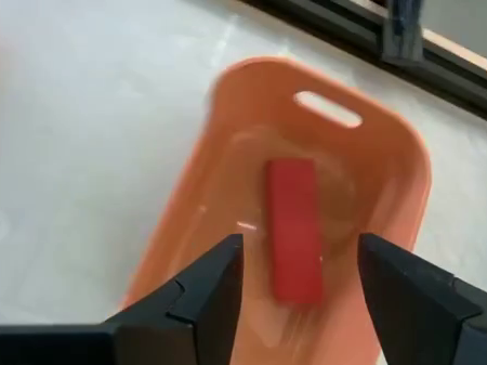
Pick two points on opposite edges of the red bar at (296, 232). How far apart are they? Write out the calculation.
Real size: about 2.9 cm
Edges: (267, 235), (321, 231)
Size in the image = sqrt((321 - 267)^2 + (235 - 231)^2) = 54 px
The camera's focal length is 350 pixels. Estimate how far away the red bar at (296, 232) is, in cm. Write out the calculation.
Depth = focal length * real size / size in the image = 350 * 2.9 / 54 = 18.8 cm
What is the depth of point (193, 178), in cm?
16.8
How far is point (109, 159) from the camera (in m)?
0.190
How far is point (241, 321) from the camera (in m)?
0.186
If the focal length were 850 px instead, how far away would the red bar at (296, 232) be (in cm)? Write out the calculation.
Depth = focal length * real size / size in the image = 850 * 2.9 / 54 = 45.6 cm
